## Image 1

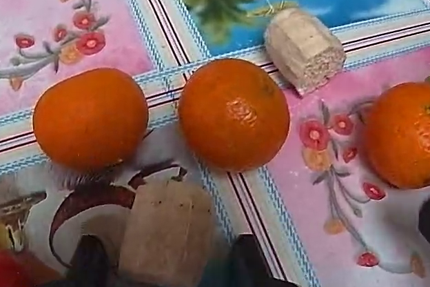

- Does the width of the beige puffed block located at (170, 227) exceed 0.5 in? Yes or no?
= yes
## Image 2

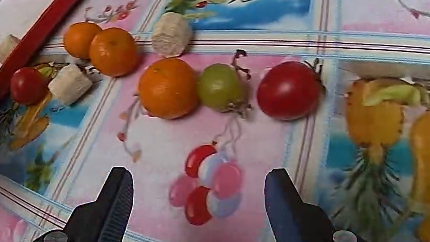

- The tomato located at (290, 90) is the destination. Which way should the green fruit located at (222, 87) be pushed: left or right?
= right
